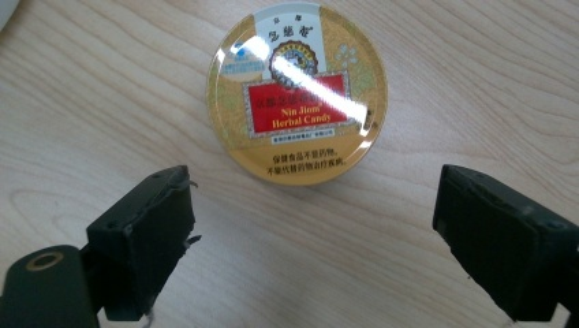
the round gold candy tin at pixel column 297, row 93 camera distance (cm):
11
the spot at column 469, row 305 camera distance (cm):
15
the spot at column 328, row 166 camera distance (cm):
11
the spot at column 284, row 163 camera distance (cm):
11
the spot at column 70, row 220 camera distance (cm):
13
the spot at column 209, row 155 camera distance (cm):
14
